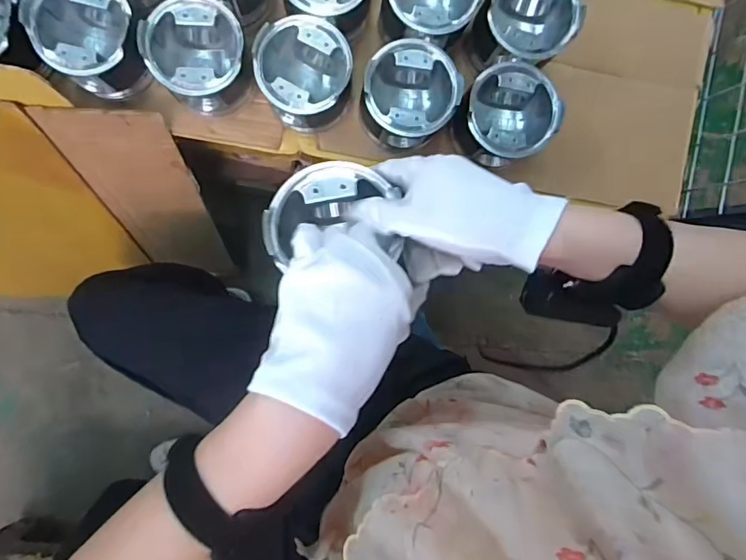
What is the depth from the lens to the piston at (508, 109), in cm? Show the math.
Opposite edges: (455, 115), (564, 115)
Actual span across the view ≈ 12.0 cm
Span in the image = 564 − 455 = 109 px
Focal length ≈ 480 px
Depth = focal length × actual span ÷ span in the image = 480 × 12.0 ÷ 109 = 52.8 cm
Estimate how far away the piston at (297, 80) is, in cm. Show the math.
Opposite edges: (303, 14), (303, 133)
Actual span across the view ≈ 12.9 cm
Span in the image = 133 − 14 = 119 px
Depth = focal length × actual span ÷ span in the image = 480 × 12.9 ÷ 119 = 52.0 cm
